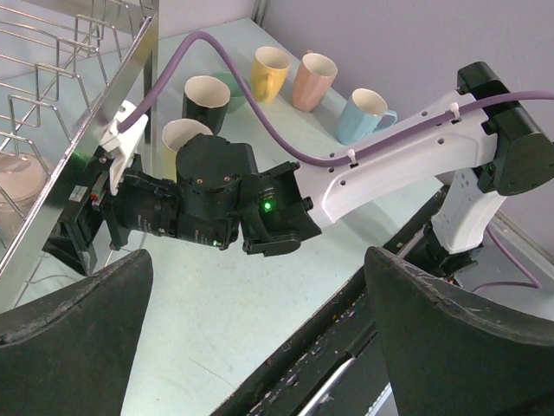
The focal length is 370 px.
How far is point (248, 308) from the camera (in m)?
0.584
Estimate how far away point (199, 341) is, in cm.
53.6
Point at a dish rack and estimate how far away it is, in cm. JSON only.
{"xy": [67, 91], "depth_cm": 72.9}
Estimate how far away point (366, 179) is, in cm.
34.8
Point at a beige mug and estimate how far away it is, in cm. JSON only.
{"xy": [318, 68], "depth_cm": 83.3}
